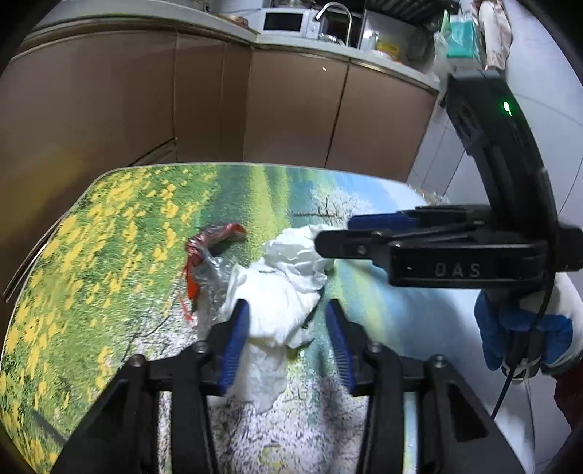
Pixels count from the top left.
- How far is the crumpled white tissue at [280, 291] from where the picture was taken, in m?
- 0.148 meters
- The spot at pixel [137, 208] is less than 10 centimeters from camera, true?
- no
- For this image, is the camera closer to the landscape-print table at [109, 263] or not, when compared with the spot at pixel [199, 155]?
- yes
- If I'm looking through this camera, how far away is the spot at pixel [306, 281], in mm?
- 168 millimeters
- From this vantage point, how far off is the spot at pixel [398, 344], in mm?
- 155 millimeters
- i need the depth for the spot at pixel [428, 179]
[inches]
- 34.5 inches
